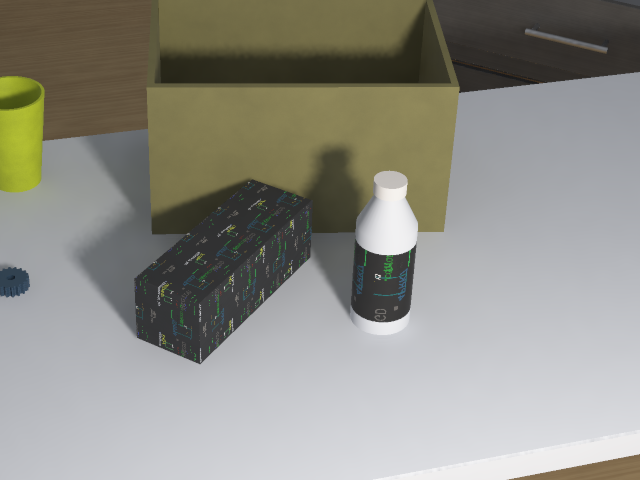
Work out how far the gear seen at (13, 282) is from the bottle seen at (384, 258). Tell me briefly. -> ~0.36 m
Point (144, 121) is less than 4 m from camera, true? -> yes
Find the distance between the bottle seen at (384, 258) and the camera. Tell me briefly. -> The depth is 1.27 m.
